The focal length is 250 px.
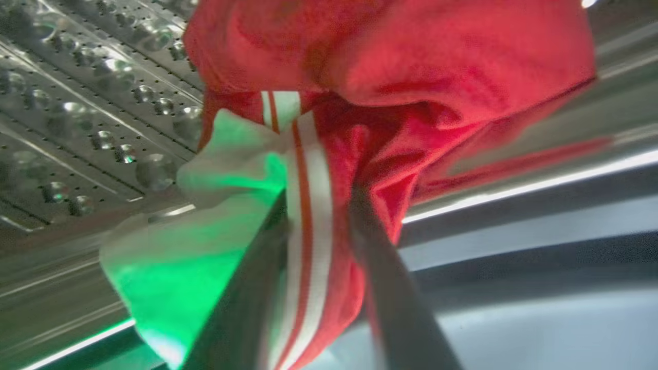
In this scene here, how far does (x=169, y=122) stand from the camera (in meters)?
0.20

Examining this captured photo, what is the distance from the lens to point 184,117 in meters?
0.20

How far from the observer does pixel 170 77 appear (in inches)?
7.79

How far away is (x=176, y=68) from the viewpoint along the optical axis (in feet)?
0.65

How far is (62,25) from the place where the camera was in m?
0.17

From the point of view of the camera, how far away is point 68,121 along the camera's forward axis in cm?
16.8

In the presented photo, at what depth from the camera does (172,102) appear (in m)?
0.20

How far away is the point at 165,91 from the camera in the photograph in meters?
0.20

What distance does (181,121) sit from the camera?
19.7cm
